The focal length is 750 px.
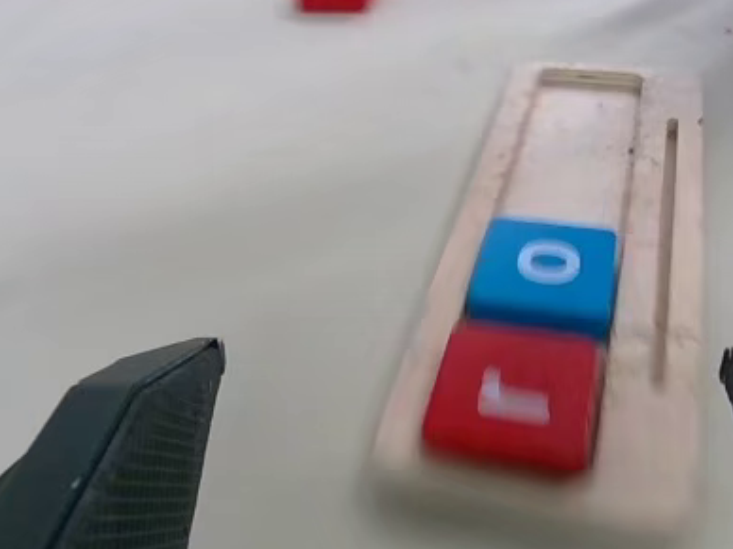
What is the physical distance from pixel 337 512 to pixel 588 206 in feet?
0.31

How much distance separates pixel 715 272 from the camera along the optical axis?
6.63 inches

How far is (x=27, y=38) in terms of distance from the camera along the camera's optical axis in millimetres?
287

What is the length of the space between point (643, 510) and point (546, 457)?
1.9 centimetres

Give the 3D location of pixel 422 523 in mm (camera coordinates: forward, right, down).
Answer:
(131, 10, 45)

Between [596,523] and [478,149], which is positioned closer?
[596,523]

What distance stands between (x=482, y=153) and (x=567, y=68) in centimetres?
5.0

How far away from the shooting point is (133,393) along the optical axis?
0.08 metres

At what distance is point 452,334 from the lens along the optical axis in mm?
143

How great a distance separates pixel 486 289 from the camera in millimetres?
147

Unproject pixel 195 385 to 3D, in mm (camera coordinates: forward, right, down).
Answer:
(96, -22, 14)

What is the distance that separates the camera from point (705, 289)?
6.34 inches

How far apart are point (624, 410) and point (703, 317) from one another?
3.6cm

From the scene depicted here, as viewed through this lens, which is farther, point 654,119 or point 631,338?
point 654,119

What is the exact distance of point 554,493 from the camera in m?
0.12

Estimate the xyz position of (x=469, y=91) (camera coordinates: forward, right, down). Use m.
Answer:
(0.235, 0.032, -0.057)

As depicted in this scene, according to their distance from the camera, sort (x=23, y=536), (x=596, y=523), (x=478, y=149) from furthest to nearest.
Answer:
(x=478, y=149) → (x=596, y=523) → (x=23, y=536)

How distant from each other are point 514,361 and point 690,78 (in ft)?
0.46

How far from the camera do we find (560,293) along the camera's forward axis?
145 millimetres

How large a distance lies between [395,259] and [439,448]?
6.6cm

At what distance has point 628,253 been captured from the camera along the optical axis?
163 mm

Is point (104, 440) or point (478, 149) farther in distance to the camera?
point (478, 149)

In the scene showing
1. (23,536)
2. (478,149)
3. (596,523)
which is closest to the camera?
(23,536)
